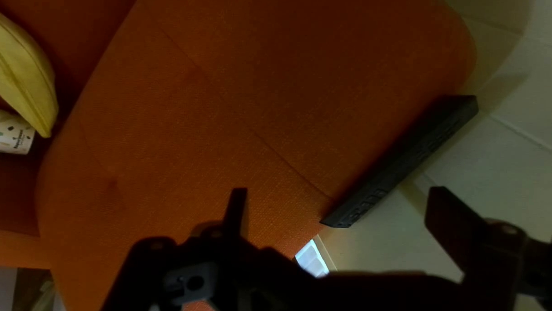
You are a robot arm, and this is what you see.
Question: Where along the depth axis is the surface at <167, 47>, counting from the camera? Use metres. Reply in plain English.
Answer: The surface at <167, 47> is at a depth of 0.419 metres.

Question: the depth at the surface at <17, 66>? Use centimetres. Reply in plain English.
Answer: Relative to the camera, the surface at <17, 66> sits at a depth of 51.2 centimetres.

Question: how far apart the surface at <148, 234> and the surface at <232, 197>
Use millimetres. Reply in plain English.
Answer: The surface at <148, 234> and the surface at <232, 197> are 276 millimetres apart.

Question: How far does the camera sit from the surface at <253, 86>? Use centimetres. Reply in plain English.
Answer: In camera coordinates, the surface at <253, 86> has a depth of 33.8 centimetres.

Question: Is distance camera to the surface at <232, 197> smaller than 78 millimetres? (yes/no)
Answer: No.

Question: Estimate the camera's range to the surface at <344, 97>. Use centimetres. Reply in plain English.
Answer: The camera is separated from the surface at <344, 97> by 30.5 centimetres.

